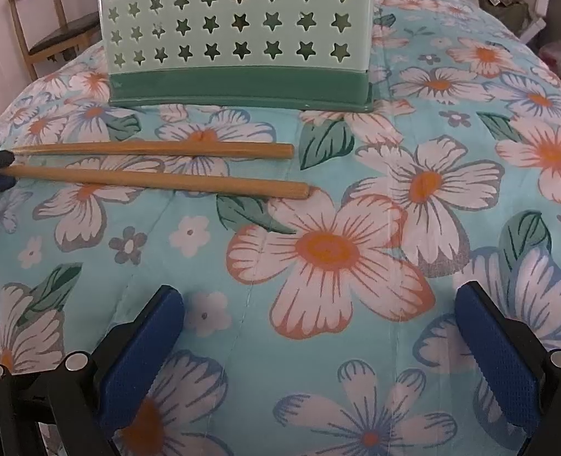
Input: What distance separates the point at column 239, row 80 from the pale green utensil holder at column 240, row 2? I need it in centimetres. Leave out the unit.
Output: 4.5
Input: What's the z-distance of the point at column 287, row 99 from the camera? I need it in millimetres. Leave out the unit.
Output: 178
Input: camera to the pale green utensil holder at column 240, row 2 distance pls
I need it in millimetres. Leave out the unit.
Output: 149
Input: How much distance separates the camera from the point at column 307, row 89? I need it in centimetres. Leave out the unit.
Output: 17.2
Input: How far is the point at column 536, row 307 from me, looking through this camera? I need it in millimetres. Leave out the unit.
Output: 88
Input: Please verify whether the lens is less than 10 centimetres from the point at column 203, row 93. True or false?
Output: False.
